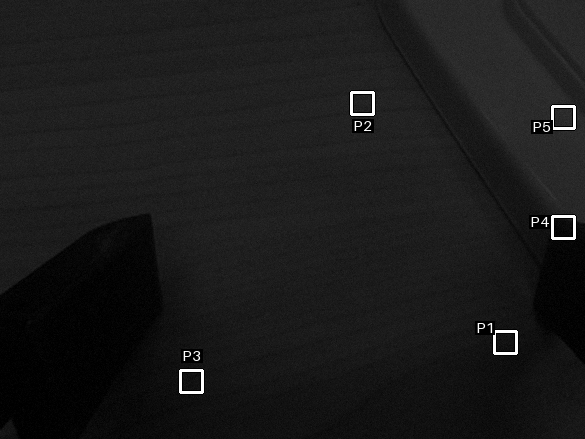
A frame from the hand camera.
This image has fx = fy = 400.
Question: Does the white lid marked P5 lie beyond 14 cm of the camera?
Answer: nope

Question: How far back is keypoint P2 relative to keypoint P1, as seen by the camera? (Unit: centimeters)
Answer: approximately 3.2 cm

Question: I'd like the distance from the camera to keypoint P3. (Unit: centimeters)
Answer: approximately 9.2 cm

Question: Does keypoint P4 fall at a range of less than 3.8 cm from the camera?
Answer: nope

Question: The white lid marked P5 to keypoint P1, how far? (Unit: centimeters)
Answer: approximately 6.7 cm

